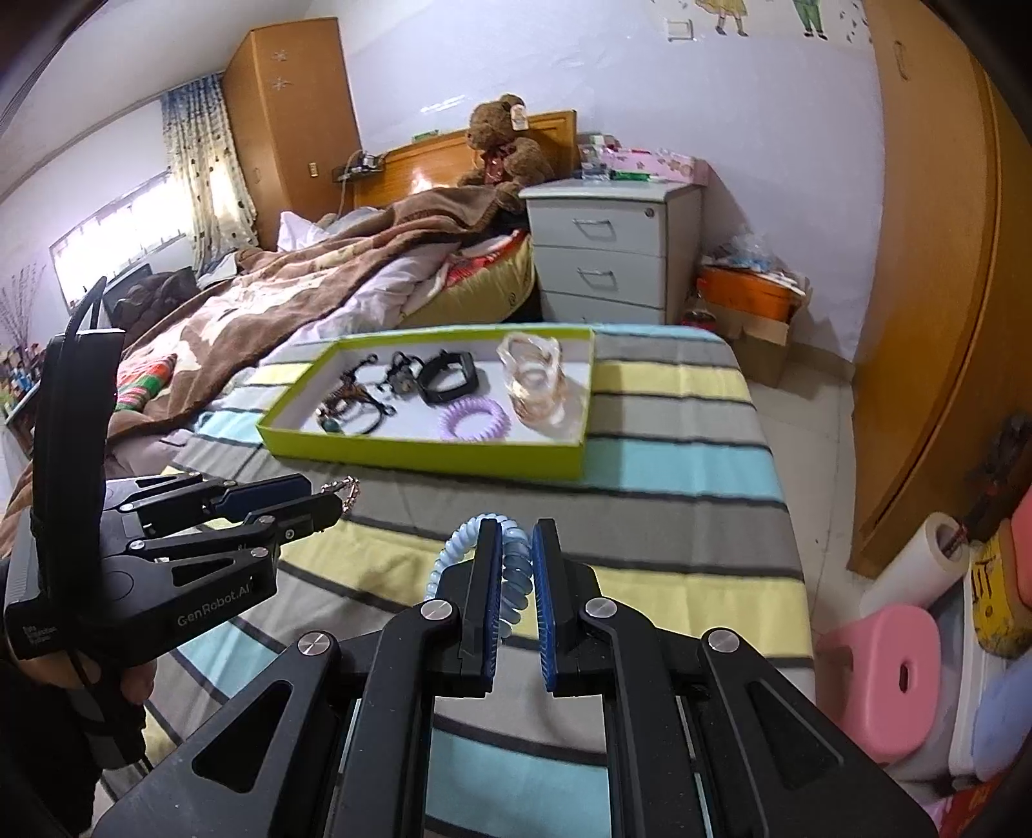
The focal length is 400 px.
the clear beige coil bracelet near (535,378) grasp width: 0.04 metres
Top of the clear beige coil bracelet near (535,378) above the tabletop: 0.04 metres
